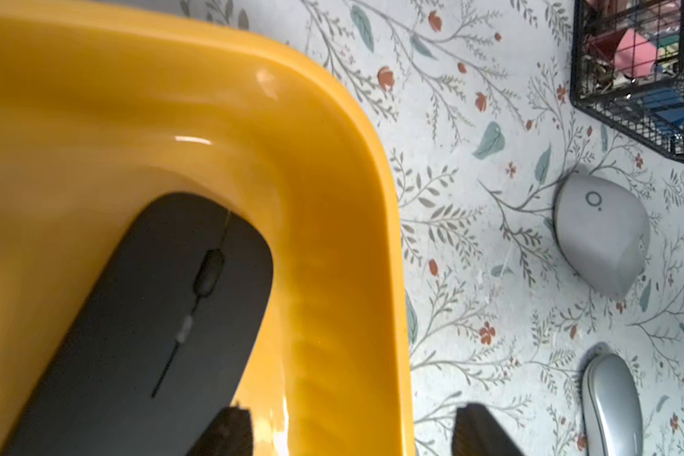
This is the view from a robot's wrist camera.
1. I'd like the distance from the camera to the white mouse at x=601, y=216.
It's roughly 283 mm from the lens.
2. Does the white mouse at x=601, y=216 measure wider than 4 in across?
No.
